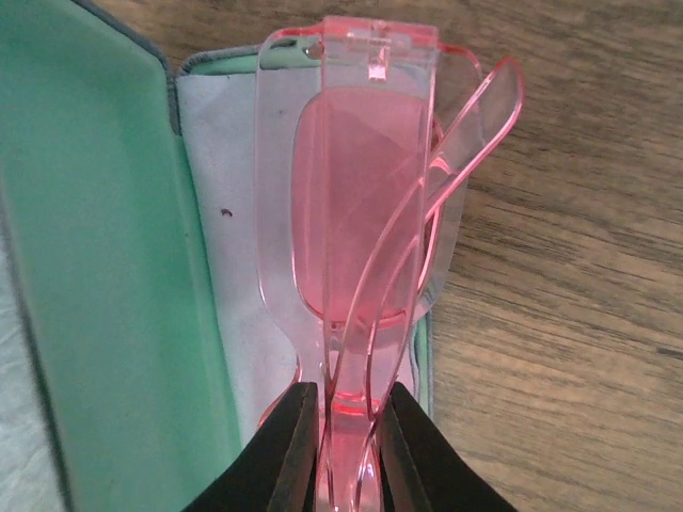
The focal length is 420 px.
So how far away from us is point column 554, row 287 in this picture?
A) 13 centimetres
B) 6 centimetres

A

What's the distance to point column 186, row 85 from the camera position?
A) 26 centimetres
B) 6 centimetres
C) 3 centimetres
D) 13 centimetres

D

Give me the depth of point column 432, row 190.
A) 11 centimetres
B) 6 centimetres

A

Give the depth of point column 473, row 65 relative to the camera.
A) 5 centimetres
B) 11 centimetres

B

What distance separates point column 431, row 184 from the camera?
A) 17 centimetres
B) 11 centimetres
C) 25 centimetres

B

